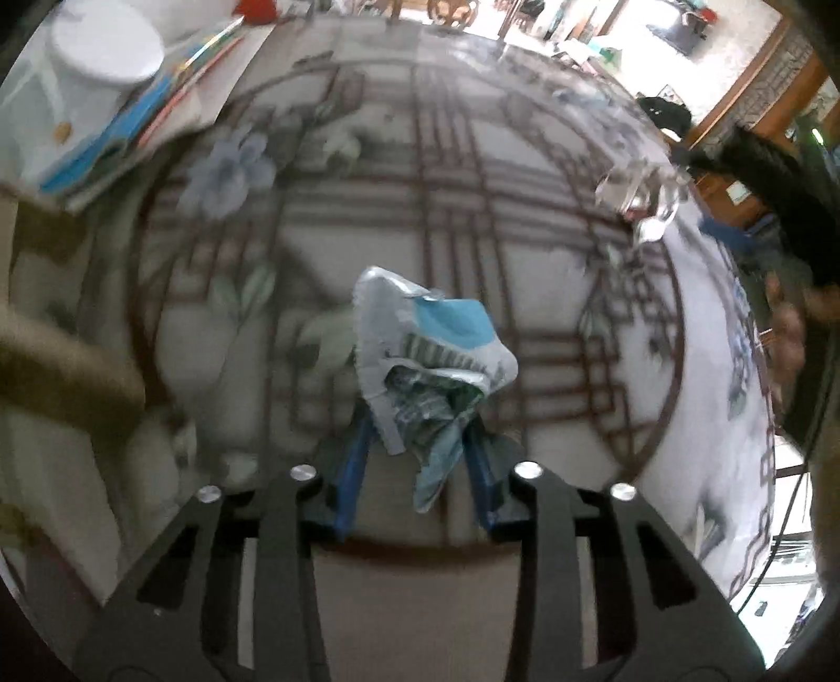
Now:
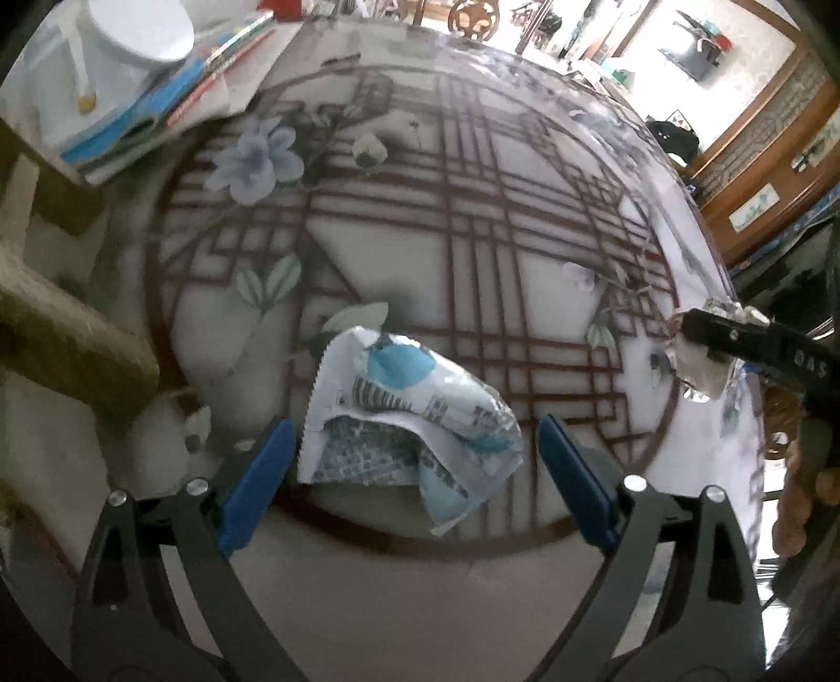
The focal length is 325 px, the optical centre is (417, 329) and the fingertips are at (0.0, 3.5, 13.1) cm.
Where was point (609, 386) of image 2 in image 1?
[605, 377]
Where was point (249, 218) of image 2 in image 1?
[222, 231]
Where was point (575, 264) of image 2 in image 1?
[563, 250]
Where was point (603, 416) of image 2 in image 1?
[600, 409]
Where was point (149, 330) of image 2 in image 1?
[134, 353]
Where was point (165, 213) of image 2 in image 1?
[144, 233]
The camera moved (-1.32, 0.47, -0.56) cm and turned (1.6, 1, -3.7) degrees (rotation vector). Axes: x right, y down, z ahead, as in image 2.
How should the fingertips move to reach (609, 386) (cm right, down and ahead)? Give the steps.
In image 1: (605, 377)
Lens distortion: too large to triangulate
Estimated depth ≈ 17.7 cm
Right of the camera ≈ 12.1 cm
Down from the camera ≈ 3.6 cm
Offset = (right, down, depth) - fingertips = (12.1, 3.6, 17.7) - (0.0, 3.5, 13.1) = (12.1, 0.1, 4.6) cm
If I closed now, would that point be between the fingertips? no
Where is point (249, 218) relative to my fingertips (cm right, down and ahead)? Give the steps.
In image 1: (222, 231)
Lens distortion: too large to triangulate
Estimated depth ≈ 15.9 cm
Right of the camera ≈ -9.6 cm
Down from the camera ≈ -6.3 cm
Offset = (right, down, depth) - fingertips = (-9.6, -6.3, 15.9) - (0.0, 3.5, 13.1) = (-9.6, -9.8, 2.8) cm
If I closed now, would that point be between the fingertips? no
